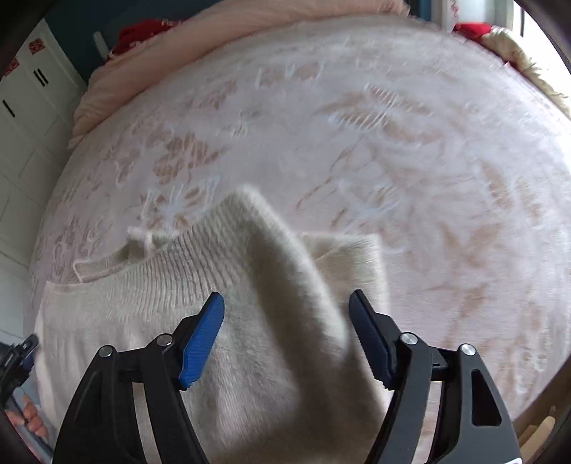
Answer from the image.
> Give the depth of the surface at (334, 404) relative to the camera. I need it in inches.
3.9
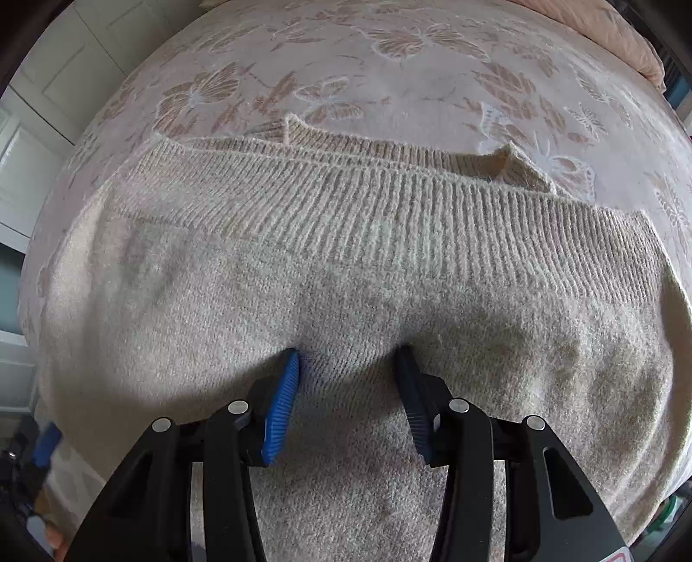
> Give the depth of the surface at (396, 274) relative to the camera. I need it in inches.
4.7
